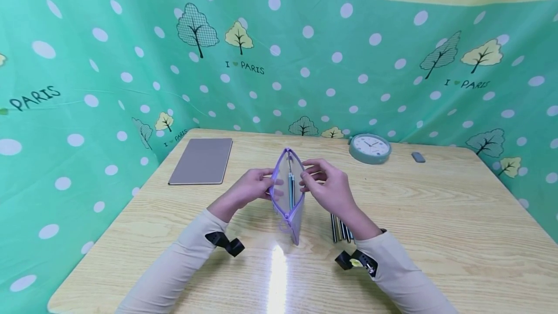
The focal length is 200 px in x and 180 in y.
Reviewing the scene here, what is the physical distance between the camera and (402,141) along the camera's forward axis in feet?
2.30

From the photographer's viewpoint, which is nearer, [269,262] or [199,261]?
[199,261]

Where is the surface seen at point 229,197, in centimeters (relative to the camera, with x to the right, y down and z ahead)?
(-9.4, 8.0, 36.4)

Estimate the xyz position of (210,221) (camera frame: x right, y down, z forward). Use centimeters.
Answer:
(-12.1, 12.1, 34.4)

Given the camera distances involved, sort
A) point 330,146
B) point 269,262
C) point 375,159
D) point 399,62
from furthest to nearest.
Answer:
point 330,146, point 375,159, point 399,62, point 269,262

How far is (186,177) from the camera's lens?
1.858ft

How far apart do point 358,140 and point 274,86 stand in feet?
1.08

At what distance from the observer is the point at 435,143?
697 millimetres

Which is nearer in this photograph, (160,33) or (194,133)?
(160,33)

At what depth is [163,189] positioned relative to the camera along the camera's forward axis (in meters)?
0.55

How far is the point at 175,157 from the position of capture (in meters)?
0.63

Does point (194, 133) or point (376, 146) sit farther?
point (194, 133)

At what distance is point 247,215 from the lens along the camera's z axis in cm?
49.1

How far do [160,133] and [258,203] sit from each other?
428 mm

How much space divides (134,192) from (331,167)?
0.51m

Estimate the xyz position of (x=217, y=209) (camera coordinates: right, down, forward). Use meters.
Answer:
(-0.113, 0.102, 0.354)

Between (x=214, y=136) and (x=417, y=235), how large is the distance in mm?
666

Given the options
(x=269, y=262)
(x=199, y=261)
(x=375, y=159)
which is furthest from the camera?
(x=375, y=159)

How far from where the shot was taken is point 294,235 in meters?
0.41

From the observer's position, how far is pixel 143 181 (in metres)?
0.56

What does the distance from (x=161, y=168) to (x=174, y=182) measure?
8.3cm

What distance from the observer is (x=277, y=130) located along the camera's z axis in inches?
28.81

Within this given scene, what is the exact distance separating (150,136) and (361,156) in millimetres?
658
